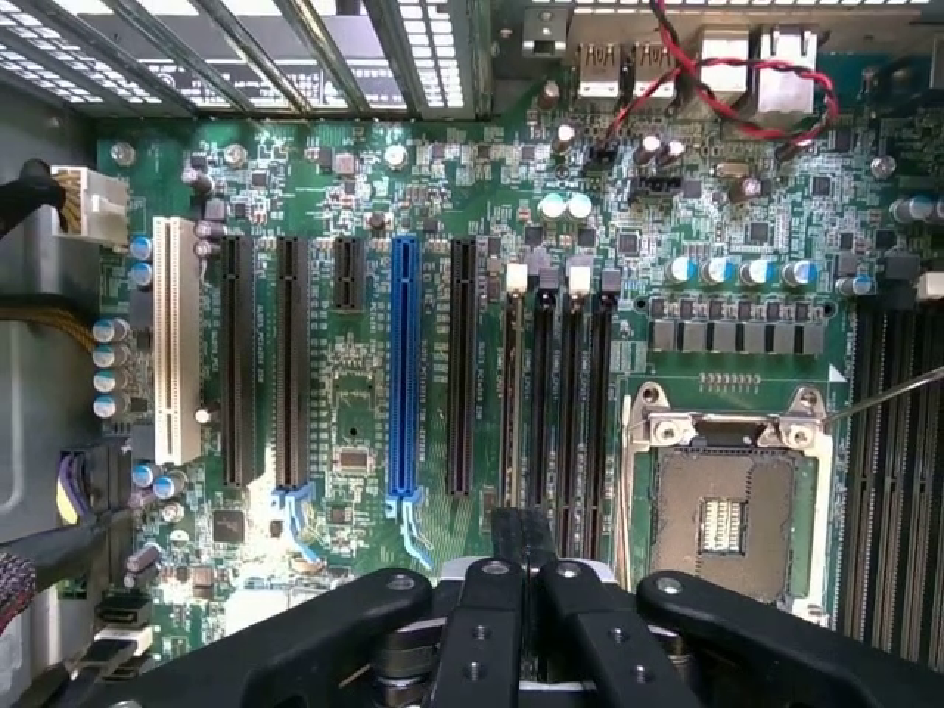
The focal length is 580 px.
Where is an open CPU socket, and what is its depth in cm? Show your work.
Pixel: (724, 515)
Edges: (654, 500), (828, 505)
Span in the image = sqrt((828 - 654)**2 + (505 - 500)**2) = 174 px
Real span ~ 6.3 cm
Depth = focal length * real span / span in the image = 580 * 6.3 / 174 = 21.0 cm
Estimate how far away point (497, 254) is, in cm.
20.5
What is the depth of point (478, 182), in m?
0.204
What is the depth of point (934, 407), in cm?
20.4
